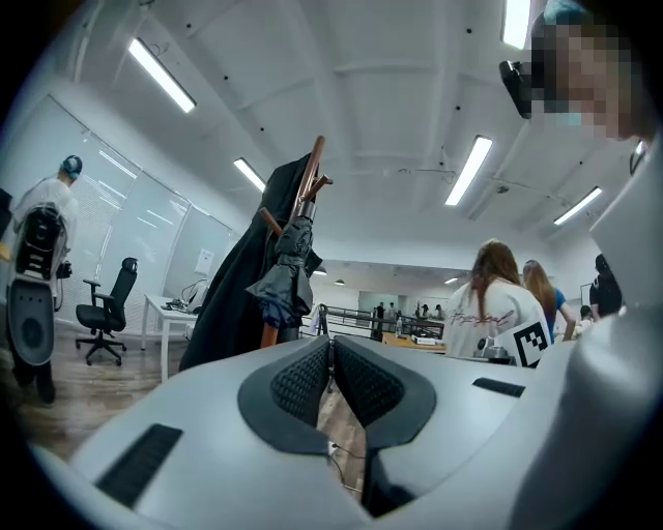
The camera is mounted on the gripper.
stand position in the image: [311, 176]
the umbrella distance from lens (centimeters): 27
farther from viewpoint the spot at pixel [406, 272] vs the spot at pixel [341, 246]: spot at pixel [406, 272]
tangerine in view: no
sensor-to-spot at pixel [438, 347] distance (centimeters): 183
